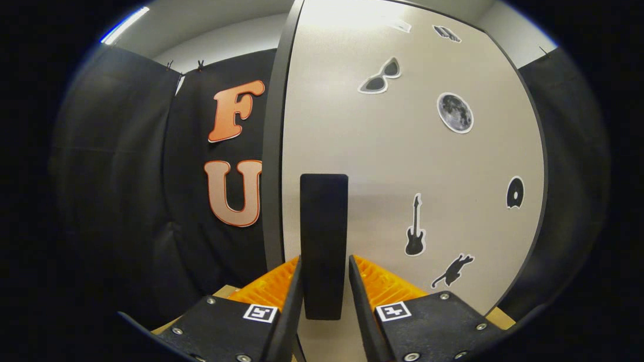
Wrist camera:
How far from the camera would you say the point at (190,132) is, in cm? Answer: ~75.4cm
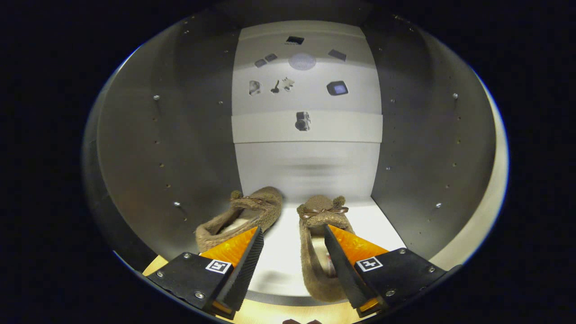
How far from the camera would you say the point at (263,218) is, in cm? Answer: ~20.6cm
